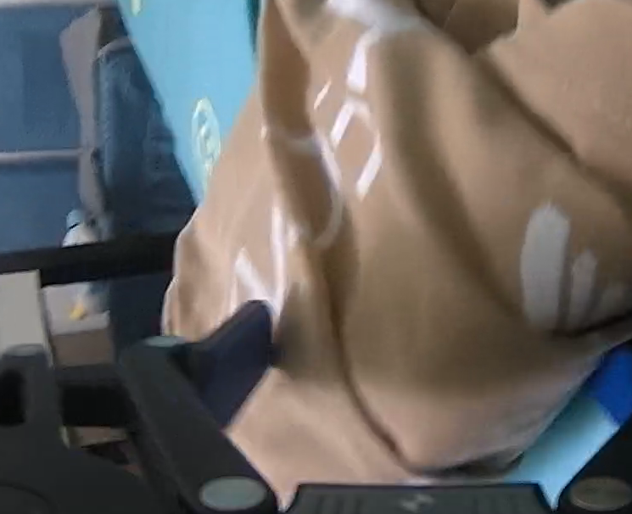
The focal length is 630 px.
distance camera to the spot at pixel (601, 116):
9cm
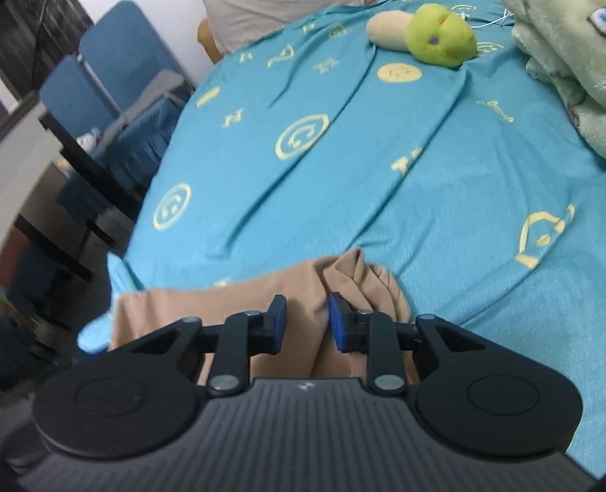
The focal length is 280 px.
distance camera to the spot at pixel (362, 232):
21cm
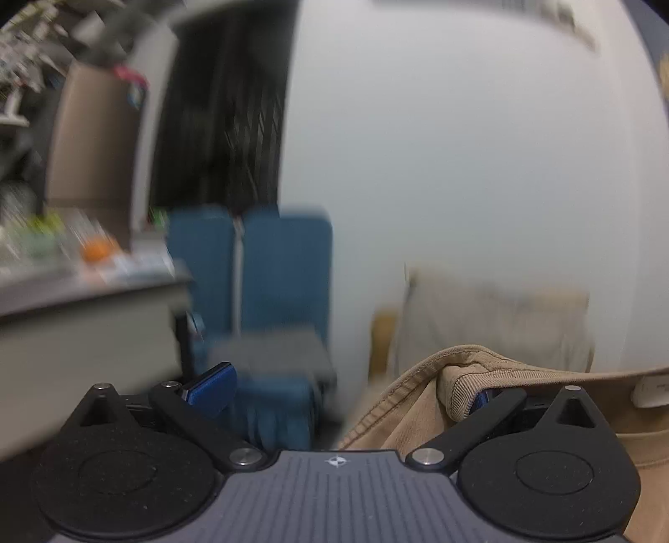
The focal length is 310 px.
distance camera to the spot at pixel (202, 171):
140cm
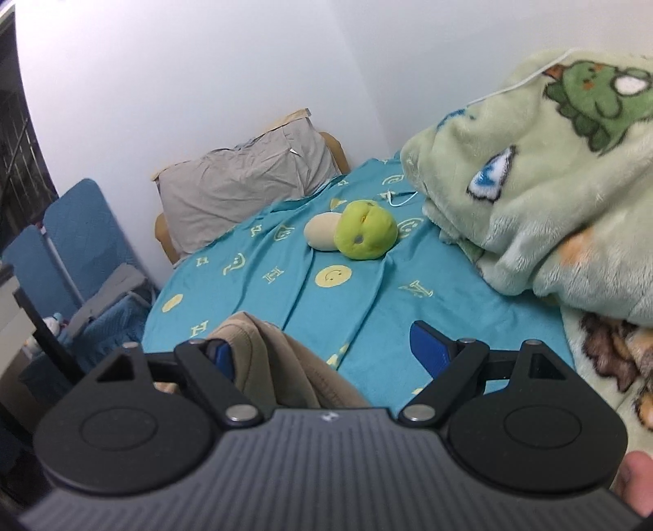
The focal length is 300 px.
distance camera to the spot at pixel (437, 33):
72cm
